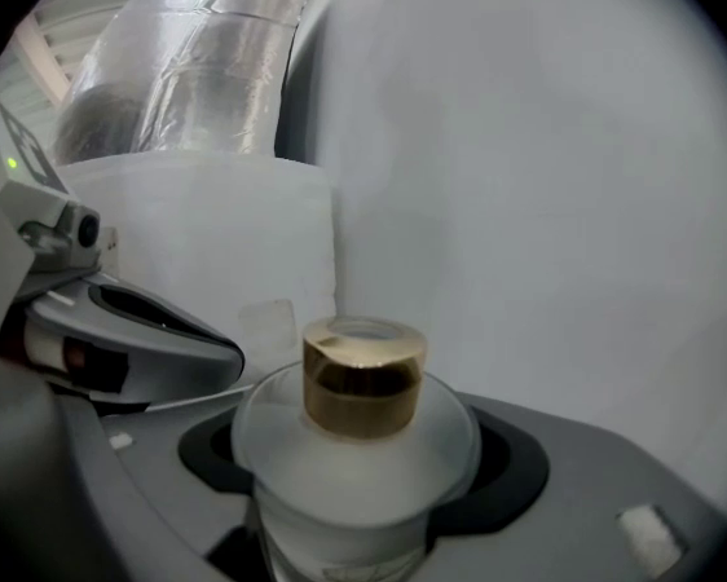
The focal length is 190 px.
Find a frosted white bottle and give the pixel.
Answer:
(355, 488)

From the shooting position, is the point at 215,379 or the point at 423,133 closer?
the point at 215,379

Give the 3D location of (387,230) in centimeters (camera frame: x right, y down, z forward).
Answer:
(2.1, -5.3, 16.9)

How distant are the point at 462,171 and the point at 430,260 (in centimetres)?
6.6

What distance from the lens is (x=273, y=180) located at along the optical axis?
0.570 ft

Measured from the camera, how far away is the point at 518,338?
0.096m

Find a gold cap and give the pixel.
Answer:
(364, 377)

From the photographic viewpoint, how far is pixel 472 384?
0.117m

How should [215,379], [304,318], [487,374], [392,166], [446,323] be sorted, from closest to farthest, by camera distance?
1. [215,379]
2. [487,374]
3. [446,323]
4. [392,166]
5. [304,318]

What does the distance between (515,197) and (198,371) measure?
18.7cm

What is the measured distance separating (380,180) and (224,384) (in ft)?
0.644

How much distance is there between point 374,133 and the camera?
0.167m

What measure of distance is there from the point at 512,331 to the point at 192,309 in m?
0.245

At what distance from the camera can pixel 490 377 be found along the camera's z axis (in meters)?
0.108

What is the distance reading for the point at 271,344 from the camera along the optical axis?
0.183 m

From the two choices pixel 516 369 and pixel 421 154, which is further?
pixel 421 154

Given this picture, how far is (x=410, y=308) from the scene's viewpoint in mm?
157

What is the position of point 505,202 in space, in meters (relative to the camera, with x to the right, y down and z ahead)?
(0.083, -0.052, 0.096)

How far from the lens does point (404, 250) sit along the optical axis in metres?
0.158
